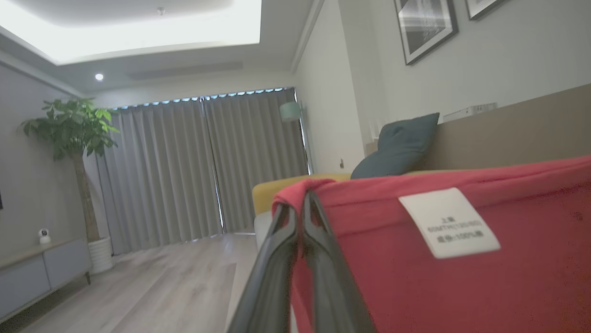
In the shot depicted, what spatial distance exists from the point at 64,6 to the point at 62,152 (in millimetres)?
1467

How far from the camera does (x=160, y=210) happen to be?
131.68 inches

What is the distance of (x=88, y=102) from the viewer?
8.716ft

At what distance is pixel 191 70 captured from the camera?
329.1 centimetres

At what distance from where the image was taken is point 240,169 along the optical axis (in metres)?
3.58

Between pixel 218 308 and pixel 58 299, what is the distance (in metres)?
1.71

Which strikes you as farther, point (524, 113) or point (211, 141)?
point (211, 141)

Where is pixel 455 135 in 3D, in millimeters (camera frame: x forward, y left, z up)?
(1018, -705, 139)

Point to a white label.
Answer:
(446, 222)

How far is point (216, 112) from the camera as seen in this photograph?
3545 millimetres

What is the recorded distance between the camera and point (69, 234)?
8.134 ft

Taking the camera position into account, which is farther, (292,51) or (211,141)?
(211,141)

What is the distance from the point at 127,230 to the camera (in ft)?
10.66

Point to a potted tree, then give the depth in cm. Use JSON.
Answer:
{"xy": [77, 152], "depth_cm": 255.7}

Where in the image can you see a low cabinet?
(34, 272)

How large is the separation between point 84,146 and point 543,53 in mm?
3765

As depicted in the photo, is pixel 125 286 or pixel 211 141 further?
pixel 211 141

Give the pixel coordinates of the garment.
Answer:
(470, 281)

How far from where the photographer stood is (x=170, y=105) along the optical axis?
3436 mm

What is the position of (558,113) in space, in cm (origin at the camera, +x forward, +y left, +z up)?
(64.2, -76.9, 15.5)

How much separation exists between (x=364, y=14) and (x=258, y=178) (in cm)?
248.3
